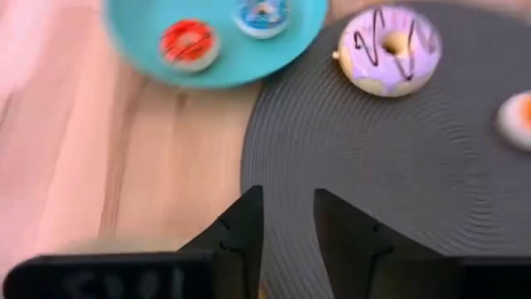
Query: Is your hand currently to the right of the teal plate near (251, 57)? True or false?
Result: true
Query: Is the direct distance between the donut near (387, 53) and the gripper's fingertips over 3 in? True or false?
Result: true
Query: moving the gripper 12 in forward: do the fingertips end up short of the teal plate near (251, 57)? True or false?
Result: false
